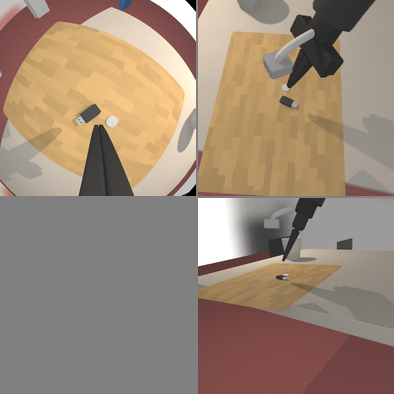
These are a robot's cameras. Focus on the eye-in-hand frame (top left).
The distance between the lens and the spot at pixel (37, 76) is 14 cm.
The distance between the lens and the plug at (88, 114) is 13 cm.
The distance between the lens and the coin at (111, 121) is 14 cm.
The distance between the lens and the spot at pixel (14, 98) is 13 cm.
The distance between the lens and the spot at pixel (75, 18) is 95 cm.
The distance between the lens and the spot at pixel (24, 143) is 13 cm.
